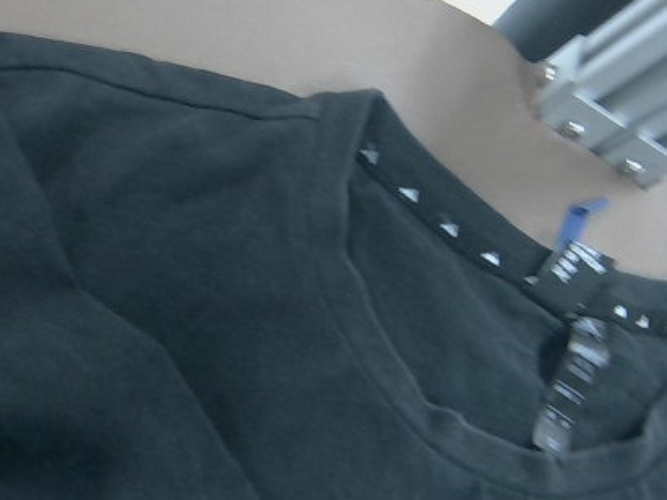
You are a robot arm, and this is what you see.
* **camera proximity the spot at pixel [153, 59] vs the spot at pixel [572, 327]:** the spot at pixel [153, 59]
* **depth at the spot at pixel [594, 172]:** 13.3in
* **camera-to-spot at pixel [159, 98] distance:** 9.9in
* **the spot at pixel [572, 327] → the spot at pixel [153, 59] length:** 7.4in
